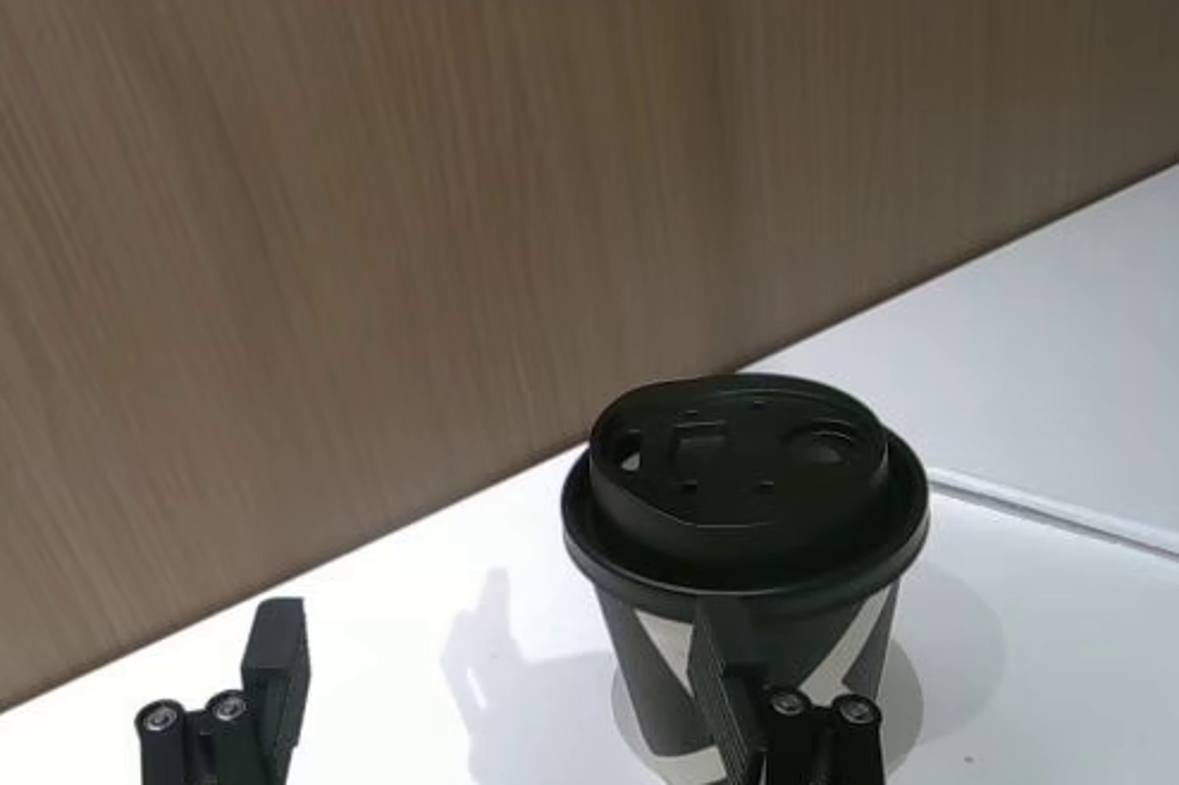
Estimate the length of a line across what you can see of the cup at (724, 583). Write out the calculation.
Physical span ≈ 8.2 cm
Opposite edges: (566, 535), (888, 634)
Apparent span = √((888 - 566)² + (634 - 535)²) = 337 px
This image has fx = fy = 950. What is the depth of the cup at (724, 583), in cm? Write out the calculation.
Distance = focal length · physical span / apparent span = 950 · 8.2 / 337 = 23.1 cm
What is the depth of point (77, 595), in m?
0.372
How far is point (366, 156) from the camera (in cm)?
35.1
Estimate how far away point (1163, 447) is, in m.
0.373
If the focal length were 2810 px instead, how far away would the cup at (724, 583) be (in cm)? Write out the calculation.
Distance = focal length · physical span / apparent span = 2810 · 8.2 / 337 = 68.4 cm
